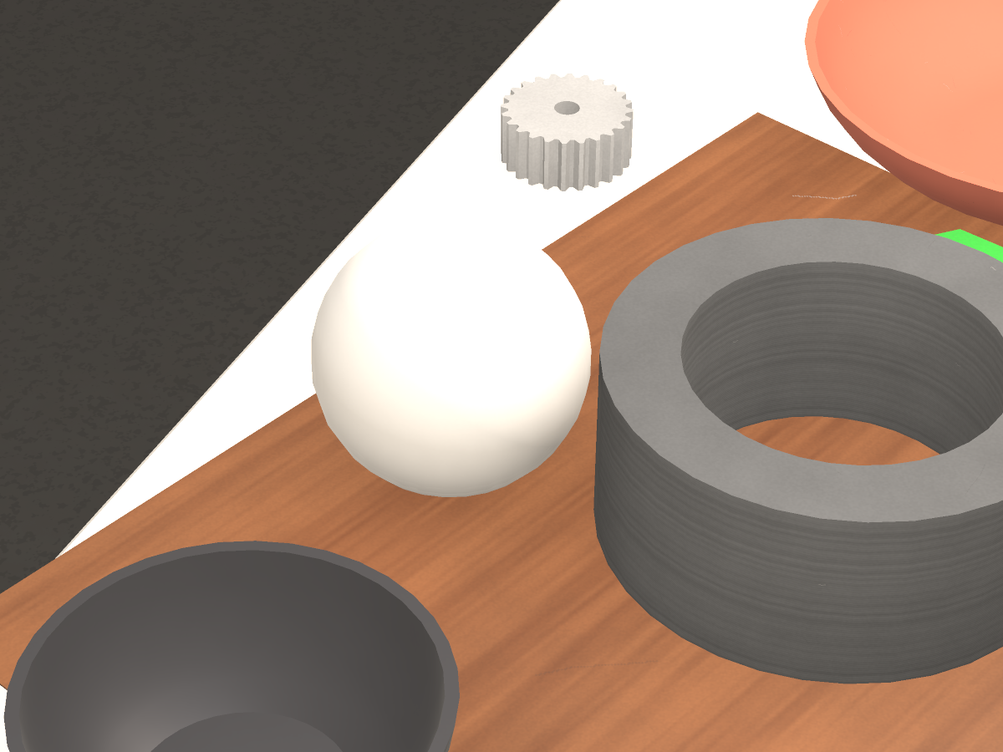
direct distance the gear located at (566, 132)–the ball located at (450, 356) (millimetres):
161
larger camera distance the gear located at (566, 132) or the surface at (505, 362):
gear located at (566, 132)
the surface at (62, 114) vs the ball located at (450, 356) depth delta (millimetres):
1852
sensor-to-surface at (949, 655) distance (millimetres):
546
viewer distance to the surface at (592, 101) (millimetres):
708
